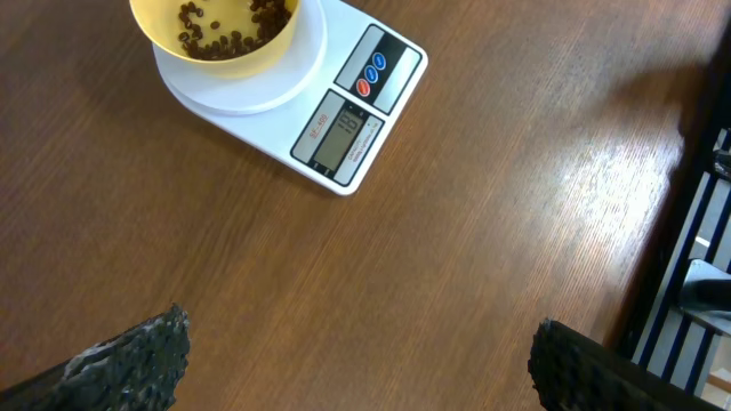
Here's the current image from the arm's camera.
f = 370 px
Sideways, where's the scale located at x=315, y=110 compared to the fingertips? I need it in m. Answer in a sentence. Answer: My estimate is 0.042 m to the left.
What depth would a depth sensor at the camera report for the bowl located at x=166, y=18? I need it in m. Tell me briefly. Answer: 0.279 m, roughly.
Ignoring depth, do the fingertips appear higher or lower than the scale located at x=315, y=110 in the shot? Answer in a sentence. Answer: The fingertips are lower in the shot.
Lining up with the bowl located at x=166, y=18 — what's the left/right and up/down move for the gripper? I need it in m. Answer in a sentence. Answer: Move the gripper 0.152 m to the left and 0.077 m up.
